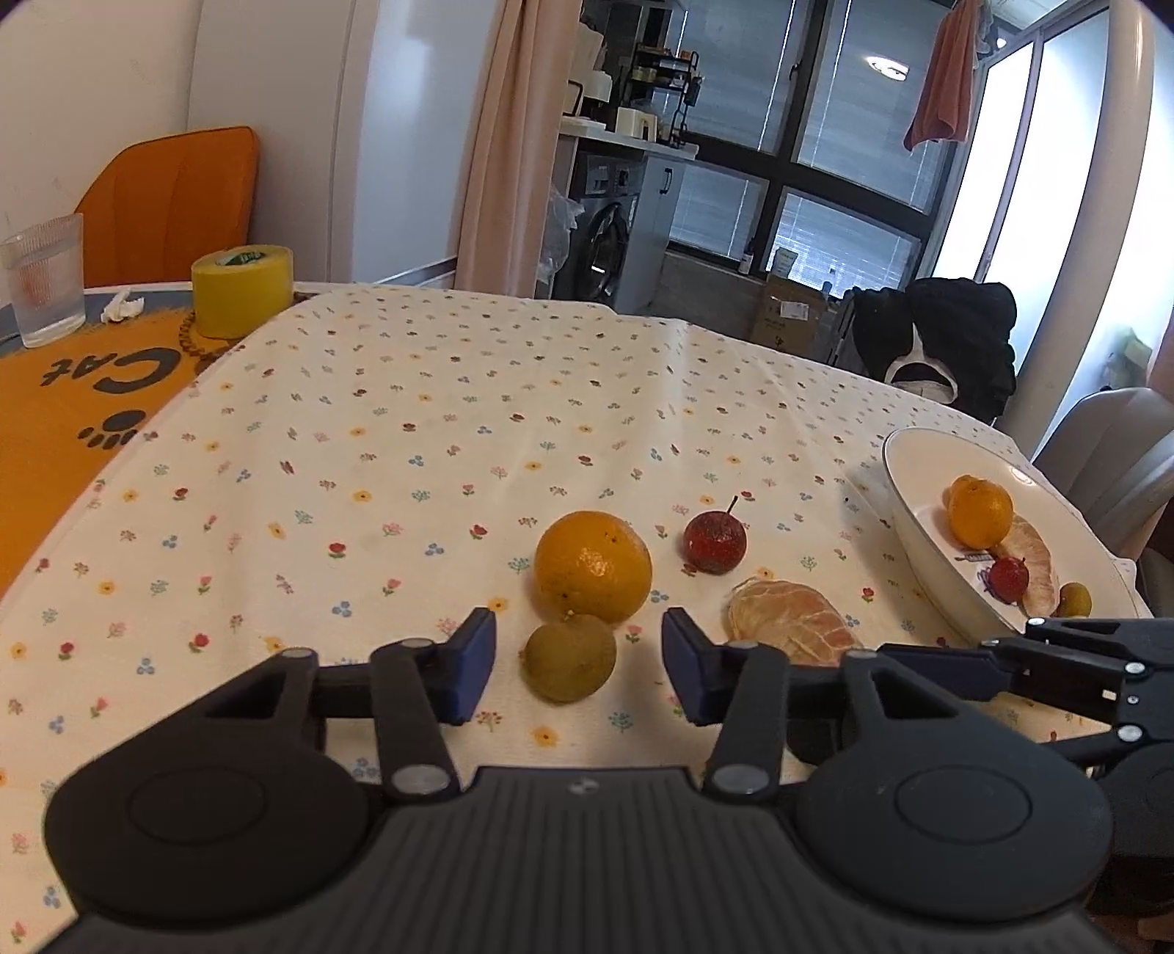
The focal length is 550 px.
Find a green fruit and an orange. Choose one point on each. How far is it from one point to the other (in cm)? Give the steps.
Green fruit: pixel (571, 661), depth ≈ 15.2 cm
Orange: pixel (593, 564), depth ≈ 17.1 cm
Offset across the image ≈ 2.7 cm
Depth offset = 17.1 - 15.2 = 1.9 cm
Total distance = √(offset across the image² + depth offset²) = √(2.7² + 1.9²) = 3.3 cm
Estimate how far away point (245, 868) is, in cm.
3.8
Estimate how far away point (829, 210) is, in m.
2.25
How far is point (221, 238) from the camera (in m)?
0.67
